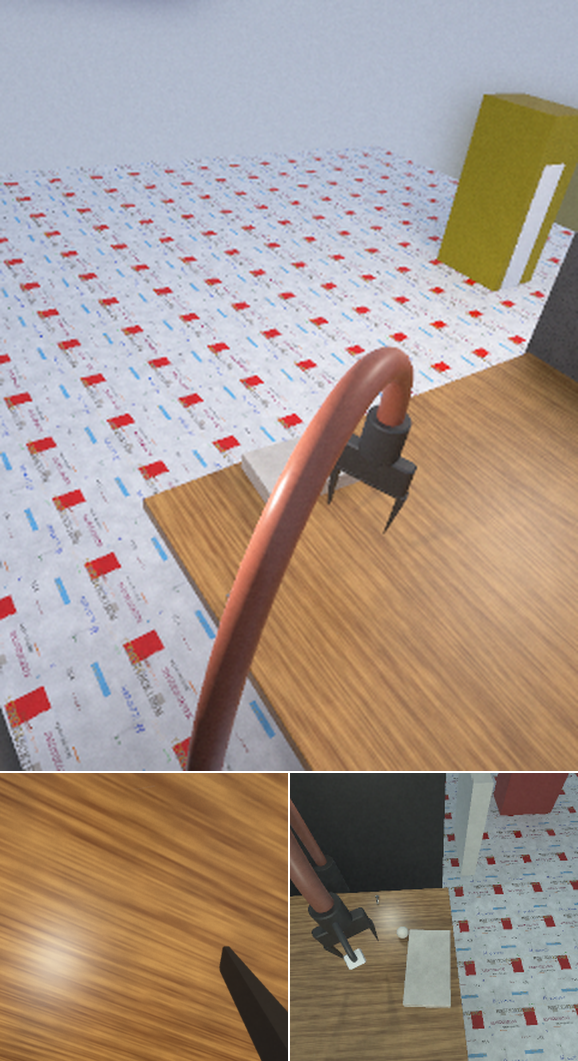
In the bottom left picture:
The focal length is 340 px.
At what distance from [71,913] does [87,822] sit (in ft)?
0.214

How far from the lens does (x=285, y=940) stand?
25.6 centimetres

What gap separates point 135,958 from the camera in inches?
10.08

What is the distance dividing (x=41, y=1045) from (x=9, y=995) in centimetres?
6.0

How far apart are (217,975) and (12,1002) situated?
167 mm

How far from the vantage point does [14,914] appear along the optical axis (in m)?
0.232

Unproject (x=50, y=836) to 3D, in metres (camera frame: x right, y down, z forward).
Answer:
(-0.059, -0.051, 0.209)

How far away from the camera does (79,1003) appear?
0.273 metres

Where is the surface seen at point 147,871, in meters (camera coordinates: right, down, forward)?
(0.002, -0.031, 0.224)

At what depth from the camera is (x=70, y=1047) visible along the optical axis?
29.6cm

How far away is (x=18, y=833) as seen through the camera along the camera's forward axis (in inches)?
8.14

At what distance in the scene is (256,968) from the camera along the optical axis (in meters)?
0.267

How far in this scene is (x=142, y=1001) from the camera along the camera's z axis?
0.276 meters

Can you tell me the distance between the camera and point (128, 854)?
0.218m

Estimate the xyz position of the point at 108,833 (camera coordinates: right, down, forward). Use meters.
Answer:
(-0.023, -0.053, 0.211)
